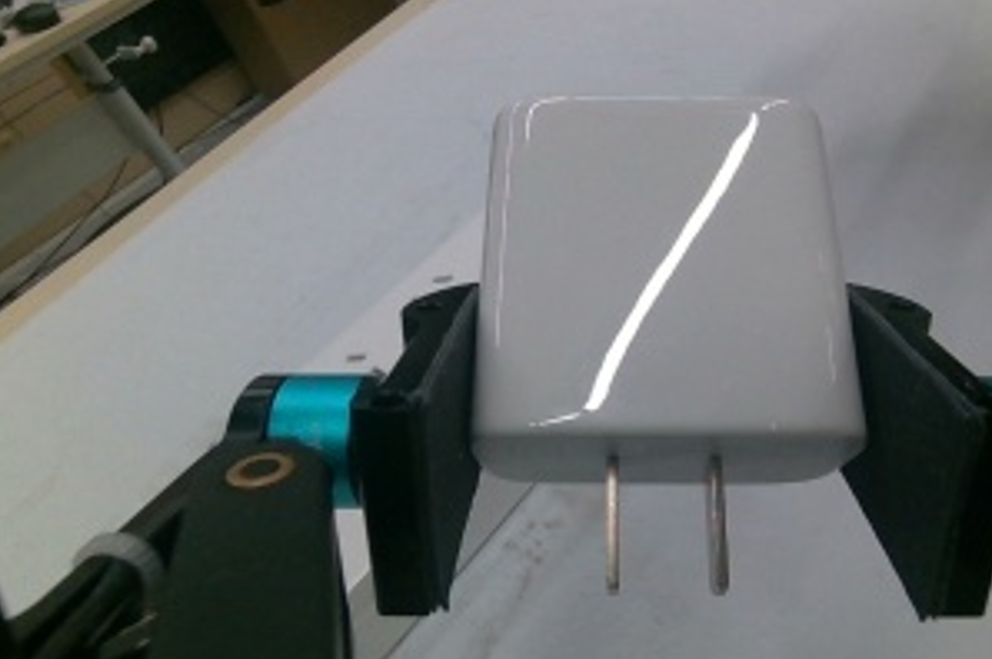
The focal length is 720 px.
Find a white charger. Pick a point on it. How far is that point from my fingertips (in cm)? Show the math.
Where the fingertips would meet: at (659, 372), depth ≈ 11.2 cm
White charger: at (667, 361), depth ≈ 9.4 cm
Forward = object depth − fingertip depth = 9.4 − 11.2 = -1.8 cm
Right of the fingertips ≈ -0.1 cm
Down from the fingertips ≈ -0.3 cm
Straight-line distance = √(forward² + right² + down²) = √((-1.8)² + (-0.1)² + (-0.3)²) = 1.8 cm
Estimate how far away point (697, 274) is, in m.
0.10
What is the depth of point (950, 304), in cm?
22.7
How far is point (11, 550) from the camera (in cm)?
26.7
